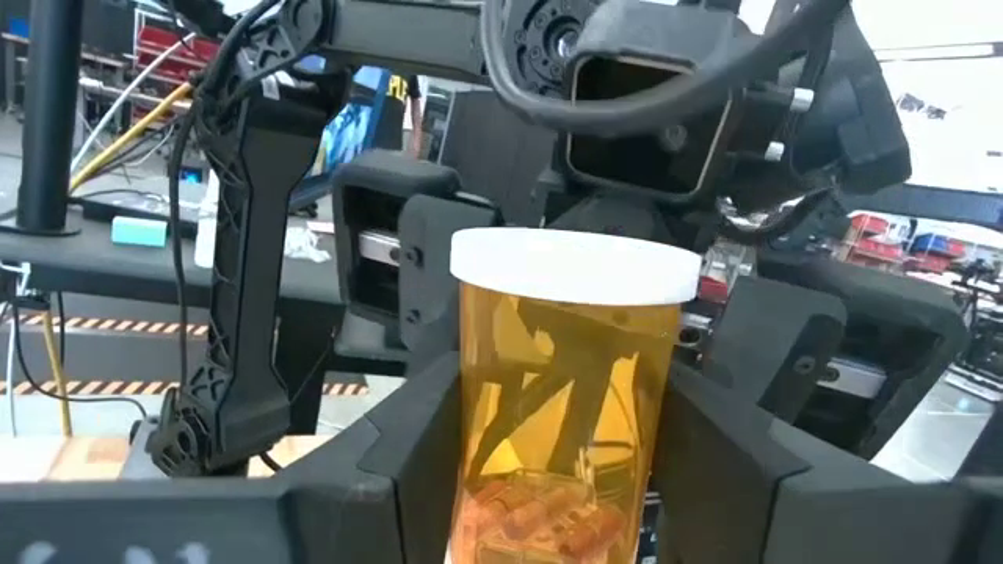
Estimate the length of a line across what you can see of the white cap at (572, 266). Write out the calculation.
Physical size ≈ 4.0 cm
Endpoints: (452, 255), (698, 279)
Size in pixels = √((698 - 452)² + (279 - 255)²) = 247 px
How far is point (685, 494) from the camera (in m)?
0.082
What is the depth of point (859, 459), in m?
0.063
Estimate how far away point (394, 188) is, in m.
0.161
